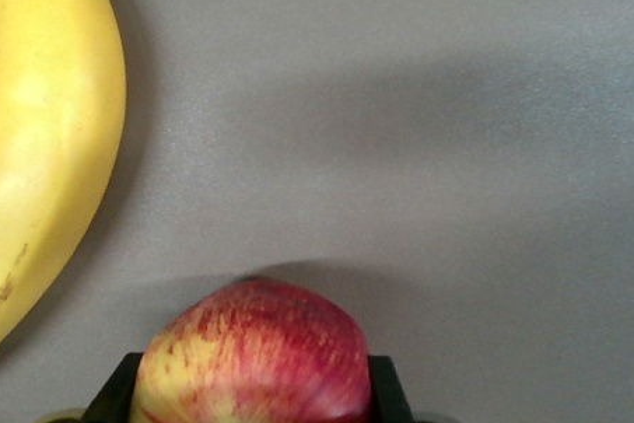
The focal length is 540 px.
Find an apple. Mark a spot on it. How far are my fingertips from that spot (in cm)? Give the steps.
Where the fingertips would meet: pixel (257, 398), depth ≈ 16.4 cm
Apple: pixel (251, 419), depth ≈ 12.0 cm
Forward = object depth - fingertip depth = 12.0 - 16.4 = -4.4 cm
Right of the fingertips ≈ 0.1 cm
Down from the fingertips ≈ -1.2 cm
Total distance = sqrt(forward^2 + right^2 + down^2) = sqrt((-4.4)^2 + 0.1^2 + (-1.2)^2) = 4.6 cm
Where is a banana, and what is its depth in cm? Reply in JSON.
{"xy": [27, 191], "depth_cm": 14.5}
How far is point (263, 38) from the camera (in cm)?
17.4
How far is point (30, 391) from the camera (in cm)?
19.2
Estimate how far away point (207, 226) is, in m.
0.182
